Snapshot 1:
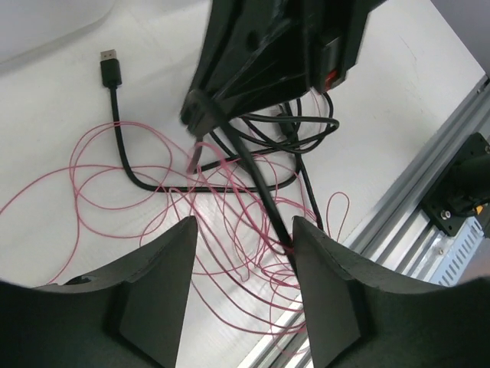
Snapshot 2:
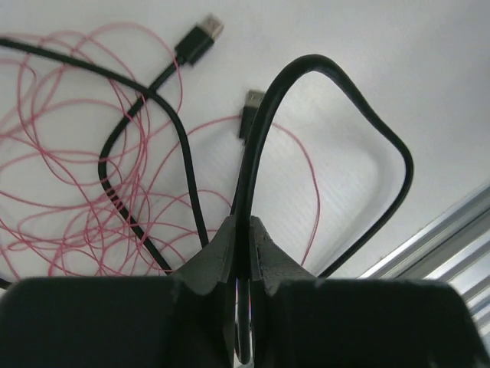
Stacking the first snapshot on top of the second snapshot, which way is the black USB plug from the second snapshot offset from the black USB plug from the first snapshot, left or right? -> Right.
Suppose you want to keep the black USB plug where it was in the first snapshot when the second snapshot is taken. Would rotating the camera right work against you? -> No.
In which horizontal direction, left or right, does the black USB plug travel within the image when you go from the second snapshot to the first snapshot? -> Left.
